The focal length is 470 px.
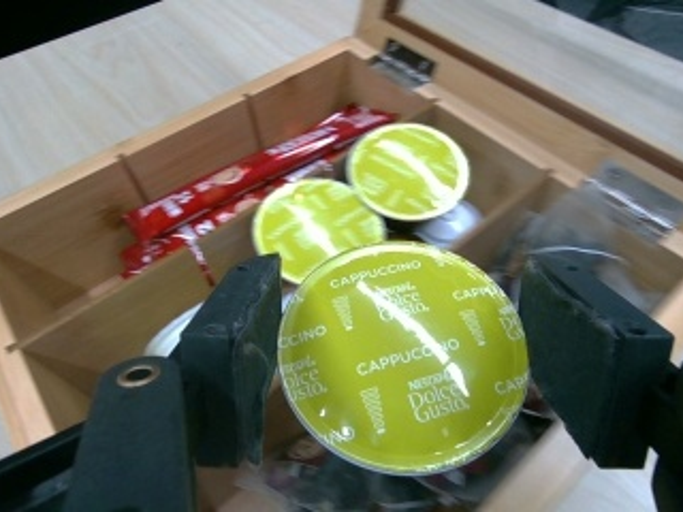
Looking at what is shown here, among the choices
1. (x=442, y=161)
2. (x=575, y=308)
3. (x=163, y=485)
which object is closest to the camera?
(x=163, y=485)

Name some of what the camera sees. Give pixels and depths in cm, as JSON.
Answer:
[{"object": "green-lidded cappuccino capsule", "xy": [402, 357], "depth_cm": 7.9}]

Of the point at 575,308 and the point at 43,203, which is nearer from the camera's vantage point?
the point at 575,308

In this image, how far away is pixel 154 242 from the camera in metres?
0.219

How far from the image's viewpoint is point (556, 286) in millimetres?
78

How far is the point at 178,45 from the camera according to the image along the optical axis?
41.9cm

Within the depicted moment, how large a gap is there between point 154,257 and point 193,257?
40 millimetres

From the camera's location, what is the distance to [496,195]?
23.0 centimetres

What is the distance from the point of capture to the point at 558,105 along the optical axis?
0.663 ft

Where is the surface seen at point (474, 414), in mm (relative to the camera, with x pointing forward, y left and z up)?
(74, -22, -26)

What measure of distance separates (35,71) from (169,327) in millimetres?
350

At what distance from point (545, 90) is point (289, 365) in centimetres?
18.9

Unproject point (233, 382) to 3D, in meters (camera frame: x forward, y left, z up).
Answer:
(0.068, 0.015, -0.018)

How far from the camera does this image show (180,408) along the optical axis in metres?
0.058

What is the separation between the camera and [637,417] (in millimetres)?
67

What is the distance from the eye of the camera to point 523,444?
0.141 m

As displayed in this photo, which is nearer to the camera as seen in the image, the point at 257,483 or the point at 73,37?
the point at 257,483

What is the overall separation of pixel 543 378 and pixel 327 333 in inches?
1.58
